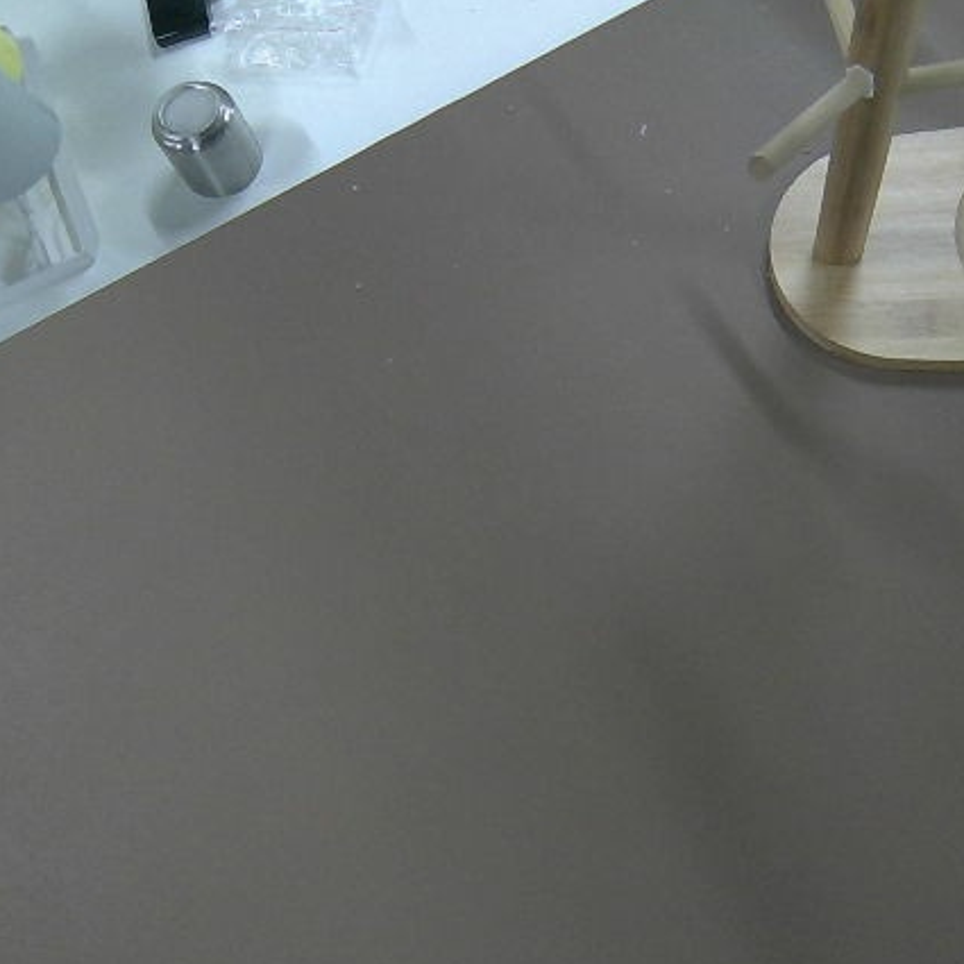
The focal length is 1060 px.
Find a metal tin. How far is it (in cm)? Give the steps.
Pixel: (203, 134)
Edges: (170, 163), (242, 115)
Span in the image = √((242 - 170)² + (163 - 115)²) = 87 px
Real span ≈ 5.6 cm
Distance = focal length · real span / span in the image = 1060 · 5.6 / 87 = 68.2 cm
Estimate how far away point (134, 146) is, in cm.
73.6
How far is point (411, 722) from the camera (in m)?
0.48
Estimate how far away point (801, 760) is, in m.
0.46
